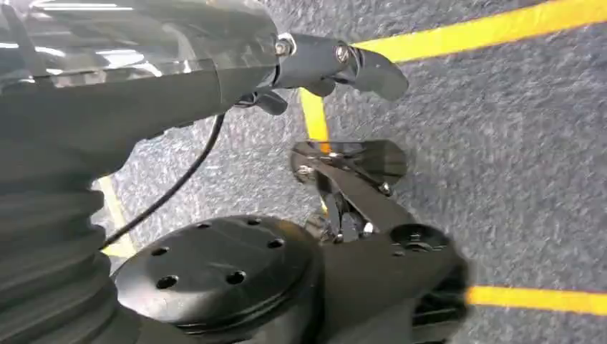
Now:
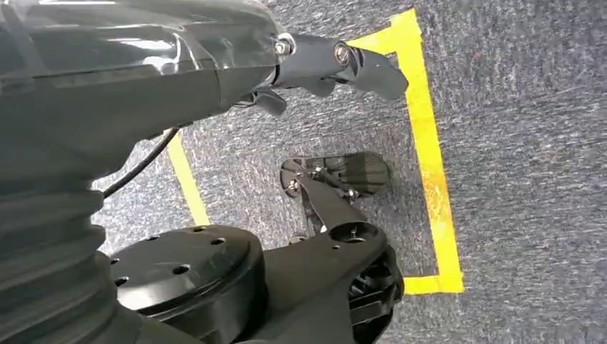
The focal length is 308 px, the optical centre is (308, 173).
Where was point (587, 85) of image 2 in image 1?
out of view
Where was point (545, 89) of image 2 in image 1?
out of view
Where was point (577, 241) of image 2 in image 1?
out of view
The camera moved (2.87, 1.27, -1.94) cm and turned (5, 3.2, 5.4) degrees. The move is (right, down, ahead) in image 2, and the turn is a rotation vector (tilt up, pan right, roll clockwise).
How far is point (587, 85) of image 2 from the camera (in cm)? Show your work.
In image 1: out of view, so can't triangulate
Estimated depth ≈ 26.1 cm
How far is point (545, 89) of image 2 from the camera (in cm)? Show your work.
In image 1: out of view, so can't triangulate
Estimated depth ≈ 27.0 cm
